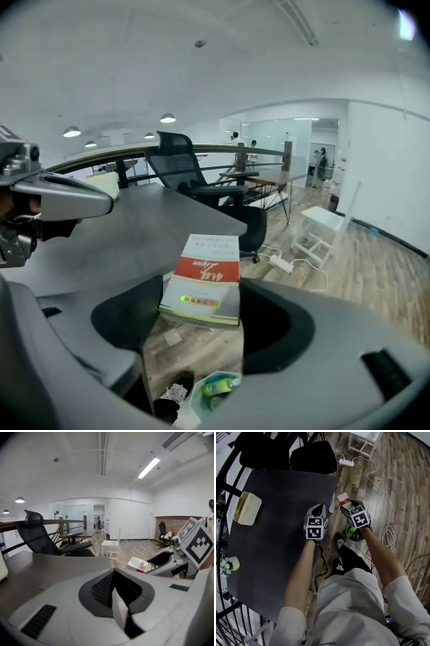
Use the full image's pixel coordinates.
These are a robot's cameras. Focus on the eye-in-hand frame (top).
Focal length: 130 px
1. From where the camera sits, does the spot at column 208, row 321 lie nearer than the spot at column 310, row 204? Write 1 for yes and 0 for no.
1
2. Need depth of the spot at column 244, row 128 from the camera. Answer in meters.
4.18 m
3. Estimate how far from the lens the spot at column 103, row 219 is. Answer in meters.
0.31 m
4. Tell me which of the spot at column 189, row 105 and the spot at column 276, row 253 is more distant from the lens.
the spot at column 189, row 105
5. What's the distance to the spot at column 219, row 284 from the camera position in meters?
0.09 m
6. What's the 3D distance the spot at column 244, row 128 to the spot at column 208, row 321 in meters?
5.38 m
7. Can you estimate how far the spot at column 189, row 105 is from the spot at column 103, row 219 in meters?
4.52 m
